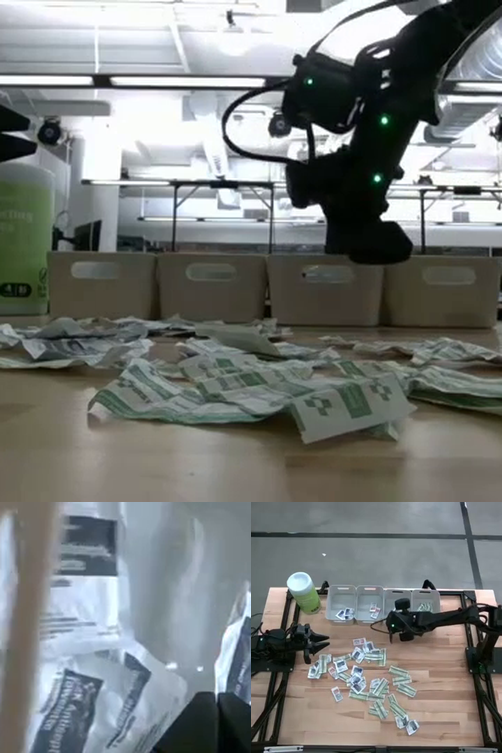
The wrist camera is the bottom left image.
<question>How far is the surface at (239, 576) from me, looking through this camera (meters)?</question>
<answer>0.217 m.</answer>
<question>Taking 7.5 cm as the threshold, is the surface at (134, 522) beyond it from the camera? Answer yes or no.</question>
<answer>Yes.</answer>
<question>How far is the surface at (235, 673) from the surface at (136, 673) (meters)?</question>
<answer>0.066 m.</answer>
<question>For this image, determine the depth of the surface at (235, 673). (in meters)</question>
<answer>0.123 m.</answer>
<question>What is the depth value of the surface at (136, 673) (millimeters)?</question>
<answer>183 mm.</answer>
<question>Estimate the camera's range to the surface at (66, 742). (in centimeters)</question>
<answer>16.5 cm.</answer>
